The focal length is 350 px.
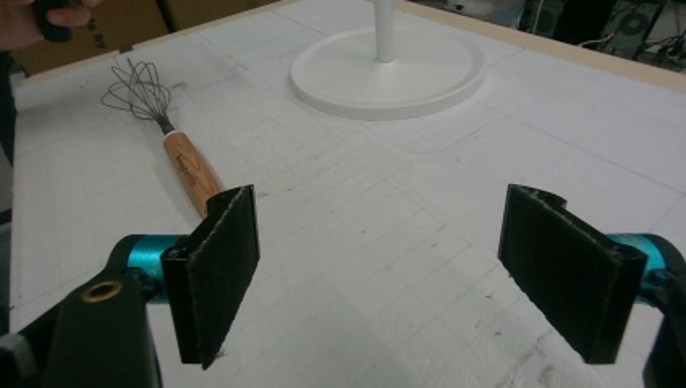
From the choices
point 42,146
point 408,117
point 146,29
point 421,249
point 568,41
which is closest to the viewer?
point 421,249

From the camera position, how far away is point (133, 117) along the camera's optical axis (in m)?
0.369

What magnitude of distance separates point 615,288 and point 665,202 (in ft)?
0.703

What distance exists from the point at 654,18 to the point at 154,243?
1947mm

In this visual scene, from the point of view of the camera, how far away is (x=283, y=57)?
440mm

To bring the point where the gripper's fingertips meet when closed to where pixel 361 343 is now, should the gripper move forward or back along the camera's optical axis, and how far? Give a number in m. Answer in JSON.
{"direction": "forward", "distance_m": 0.062}

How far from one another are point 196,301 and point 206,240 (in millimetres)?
12

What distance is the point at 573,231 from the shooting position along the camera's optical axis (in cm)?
7.6

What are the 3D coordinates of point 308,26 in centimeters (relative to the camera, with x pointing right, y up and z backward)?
(-5.0, 24.5, -51.5)

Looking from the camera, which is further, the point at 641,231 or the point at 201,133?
the point at 201,133

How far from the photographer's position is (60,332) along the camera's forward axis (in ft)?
0.166

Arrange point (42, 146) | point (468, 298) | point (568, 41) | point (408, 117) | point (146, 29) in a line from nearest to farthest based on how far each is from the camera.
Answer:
point (468, 298), point (408, 117), point (42, 146), point (146, 29), point (568, 41)

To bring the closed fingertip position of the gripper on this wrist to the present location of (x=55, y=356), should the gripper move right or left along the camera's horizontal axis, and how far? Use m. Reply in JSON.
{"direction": "left", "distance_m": 0.047}

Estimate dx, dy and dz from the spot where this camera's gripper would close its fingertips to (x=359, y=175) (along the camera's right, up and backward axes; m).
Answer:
(0.004, 0.020, -0.153)

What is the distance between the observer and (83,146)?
1.105 feet

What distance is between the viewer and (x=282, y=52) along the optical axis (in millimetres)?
452

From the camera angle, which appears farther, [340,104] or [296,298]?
[340,104]

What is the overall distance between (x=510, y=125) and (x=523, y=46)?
16.8 centimetres

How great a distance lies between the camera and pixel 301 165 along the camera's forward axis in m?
0.281

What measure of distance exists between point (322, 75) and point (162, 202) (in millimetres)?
206

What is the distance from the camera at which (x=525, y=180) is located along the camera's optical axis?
24.5cm

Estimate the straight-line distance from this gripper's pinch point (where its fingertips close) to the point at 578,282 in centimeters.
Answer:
5.7

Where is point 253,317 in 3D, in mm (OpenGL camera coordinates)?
(-48, -67, -190)

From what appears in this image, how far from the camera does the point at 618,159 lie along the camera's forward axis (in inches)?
9.88

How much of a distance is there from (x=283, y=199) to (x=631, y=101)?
30.7 centimetres

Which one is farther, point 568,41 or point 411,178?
point 568,41

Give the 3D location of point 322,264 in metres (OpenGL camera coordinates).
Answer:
(-0.012, -0.042, -0.211)
